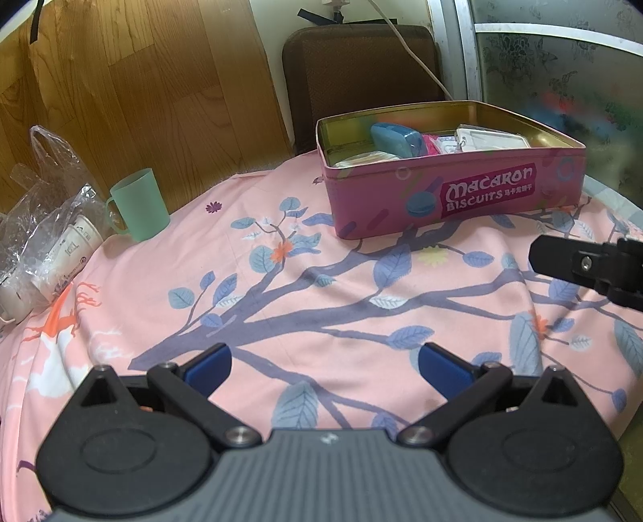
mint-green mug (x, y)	(141, 205)
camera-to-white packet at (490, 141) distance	32.5 cm.
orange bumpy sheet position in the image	Not in this picture.
